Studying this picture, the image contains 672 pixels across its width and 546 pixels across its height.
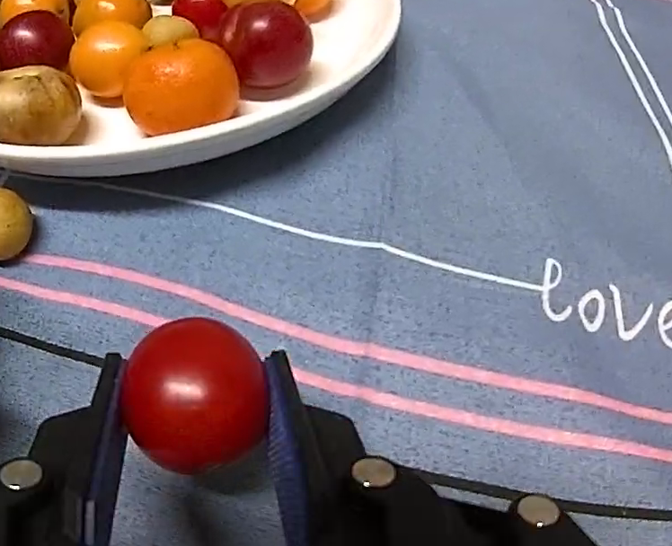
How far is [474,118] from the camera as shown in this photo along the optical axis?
0.762ft

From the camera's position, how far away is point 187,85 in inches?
7.30

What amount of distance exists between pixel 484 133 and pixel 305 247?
0.10 m

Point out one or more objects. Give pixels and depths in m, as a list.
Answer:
- small red fruit (194,394): 0.101 m
- blue tablecloth (522,147): 0.223 m

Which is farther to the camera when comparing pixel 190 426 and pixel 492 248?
pixel 492 248

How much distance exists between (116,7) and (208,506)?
0.22m

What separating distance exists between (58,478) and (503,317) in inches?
5.56

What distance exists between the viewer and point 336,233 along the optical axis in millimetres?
193

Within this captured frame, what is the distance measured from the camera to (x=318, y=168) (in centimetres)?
21.1

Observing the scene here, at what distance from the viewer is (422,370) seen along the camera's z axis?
16.3 cm

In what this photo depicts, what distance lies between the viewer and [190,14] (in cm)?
23.5

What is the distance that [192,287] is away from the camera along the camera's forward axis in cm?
17.5

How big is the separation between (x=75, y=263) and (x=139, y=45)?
0.319 ft

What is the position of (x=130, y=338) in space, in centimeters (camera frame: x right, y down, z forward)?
(-6.3, 2.1, 16.2)

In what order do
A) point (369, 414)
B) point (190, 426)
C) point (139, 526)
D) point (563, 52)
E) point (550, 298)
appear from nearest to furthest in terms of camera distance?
point (190, 426) → point (139, 526) → point (369, 414) → point (550, 298) → point (563, 52)

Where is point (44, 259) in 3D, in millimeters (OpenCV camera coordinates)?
(-103, -4, 176)

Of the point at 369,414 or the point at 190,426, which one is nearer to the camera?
the point at 190,426

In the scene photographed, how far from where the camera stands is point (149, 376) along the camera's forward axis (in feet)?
0.33
